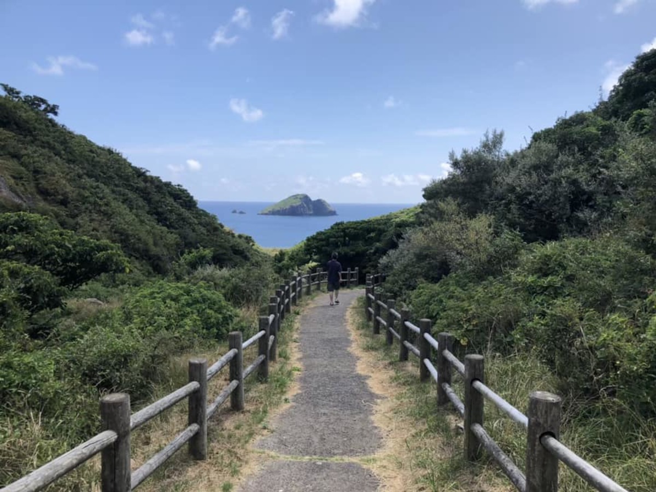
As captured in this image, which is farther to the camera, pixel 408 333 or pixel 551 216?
pixel 551 216

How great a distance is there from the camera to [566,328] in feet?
17.1

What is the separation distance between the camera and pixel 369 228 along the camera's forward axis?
31.6 m

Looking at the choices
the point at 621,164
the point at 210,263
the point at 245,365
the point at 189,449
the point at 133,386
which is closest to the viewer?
the point at 189,449

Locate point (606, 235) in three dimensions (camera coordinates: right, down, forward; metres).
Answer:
(5.52, -0.20, 9.23)

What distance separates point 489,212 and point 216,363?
1208 cm

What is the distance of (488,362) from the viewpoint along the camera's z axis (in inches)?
243

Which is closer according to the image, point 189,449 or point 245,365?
point 189,449

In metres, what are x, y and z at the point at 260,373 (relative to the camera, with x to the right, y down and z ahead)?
(-1.06, 1.99, 7.28)

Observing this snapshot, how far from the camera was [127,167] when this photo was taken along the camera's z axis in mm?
37750

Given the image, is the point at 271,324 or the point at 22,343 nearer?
the point at 22,343

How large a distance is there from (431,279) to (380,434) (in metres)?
8.99

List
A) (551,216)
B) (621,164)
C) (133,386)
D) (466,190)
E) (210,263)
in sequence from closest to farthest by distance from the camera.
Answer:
(133,386) < (621,164) < (551,216) < (466,190) < (210,263)

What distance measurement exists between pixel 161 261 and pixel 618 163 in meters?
23.2

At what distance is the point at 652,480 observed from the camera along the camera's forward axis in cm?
312

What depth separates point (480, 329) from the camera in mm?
7414

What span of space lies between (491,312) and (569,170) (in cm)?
766

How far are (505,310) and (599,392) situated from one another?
283 cm

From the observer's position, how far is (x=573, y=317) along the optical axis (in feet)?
17.2

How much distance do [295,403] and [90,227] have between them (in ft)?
67.5

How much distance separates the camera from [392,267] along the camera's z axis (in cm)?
1911

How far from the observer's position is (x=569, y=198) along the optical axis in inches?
505

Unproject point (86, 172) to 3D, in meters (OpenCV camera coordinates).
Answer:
(-16.56, -5.04, 31.95)
